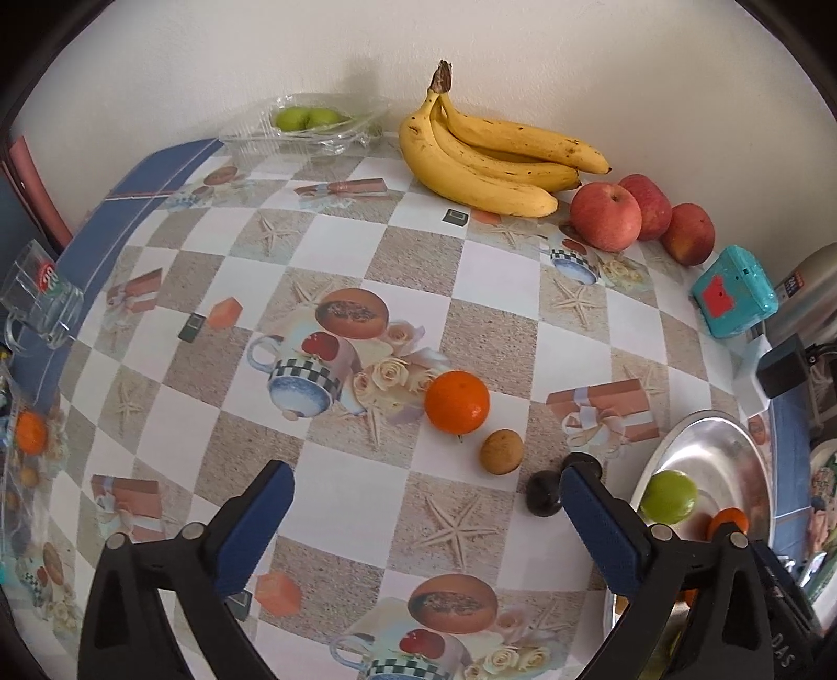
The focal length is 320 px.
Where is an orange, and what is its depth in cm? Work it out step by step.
Location: (457, 395)
Opposite edges: (427, 392), (488, 412)
Size in the image = √((488 - 427)² + (412 - 392)²) = 64 px
Physical size ≈ 3.5 cm
Depth = focal length × physical size / size in the image = 320 × 3.5 / 64 = 17.5 cm
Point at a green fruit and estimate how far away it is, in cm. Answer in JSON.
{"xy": [292, 119], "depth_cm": 29.3}
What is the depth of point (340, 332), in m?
0.211
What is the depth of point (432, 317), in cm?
21.9
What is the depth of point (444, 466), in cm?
18.2
